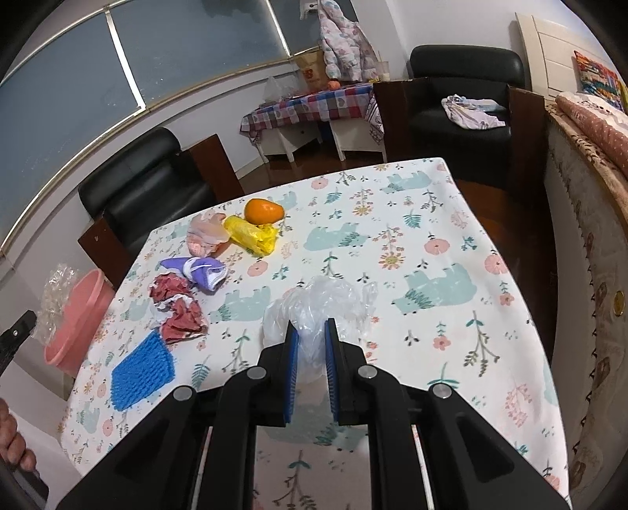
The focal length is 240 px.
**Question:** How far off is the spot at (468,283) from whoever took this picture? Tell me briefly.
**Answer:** Roughly 15.2 cm.

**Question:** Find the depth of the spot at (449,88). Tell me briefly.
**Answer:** Depth: 99.5 cm.

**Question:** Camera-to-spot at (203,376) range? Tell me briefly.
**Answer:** 16.6 cm, roughly.

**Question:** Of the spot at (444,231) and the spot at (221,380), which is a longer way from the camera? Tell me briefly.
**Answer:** The spot at (444,231), by depth.

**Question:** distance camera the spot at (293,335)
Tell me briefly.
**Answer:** 10.3 cm.

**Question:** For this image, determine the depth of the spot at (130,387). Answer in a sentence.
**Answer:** The spot at (130,387) sits about 15.9 cm away.

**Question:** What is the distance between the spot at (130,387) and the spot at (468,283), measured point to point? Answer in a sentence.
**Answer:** It comes to 30.5 cm.

